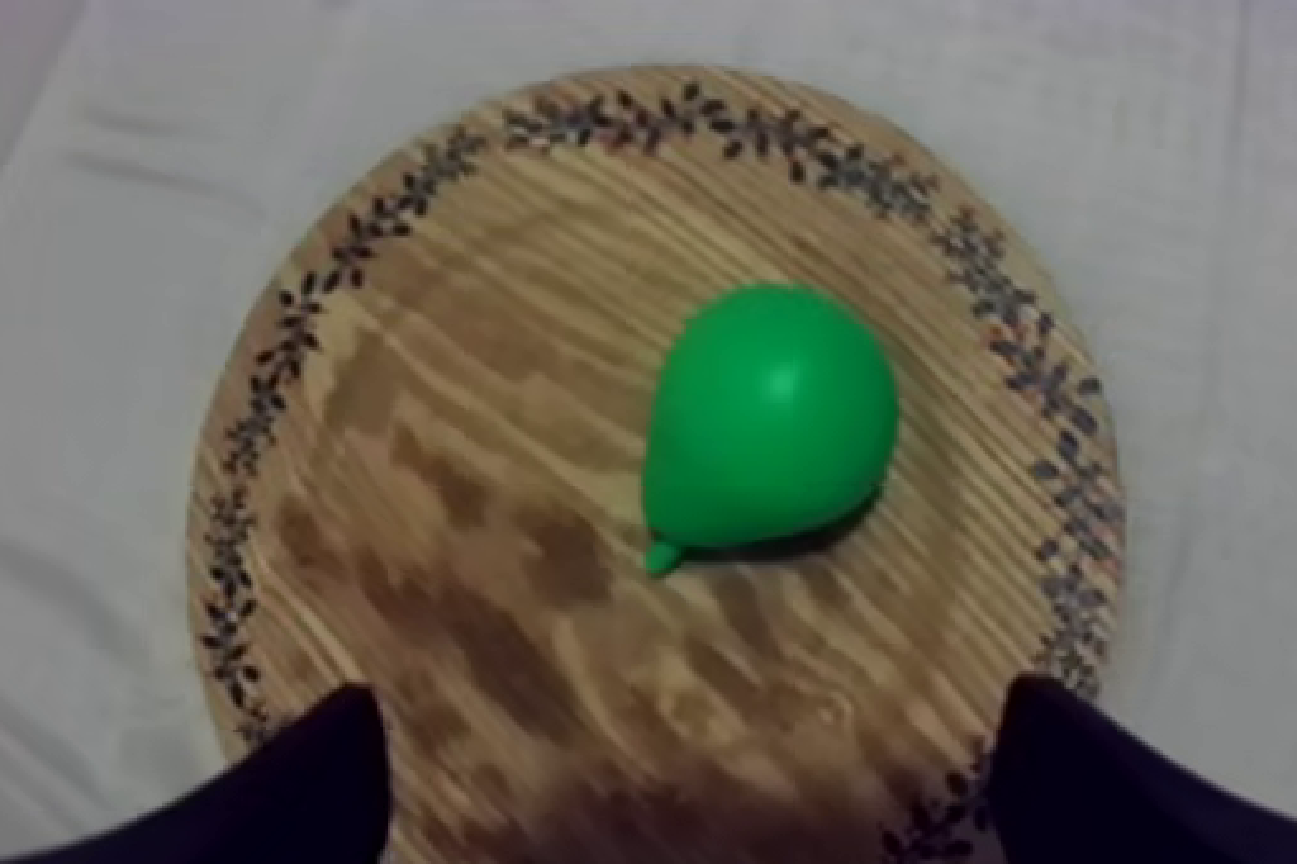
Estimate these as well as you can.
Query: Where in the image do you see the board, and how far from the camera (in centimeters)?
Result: [457, 584], 33.1 cm
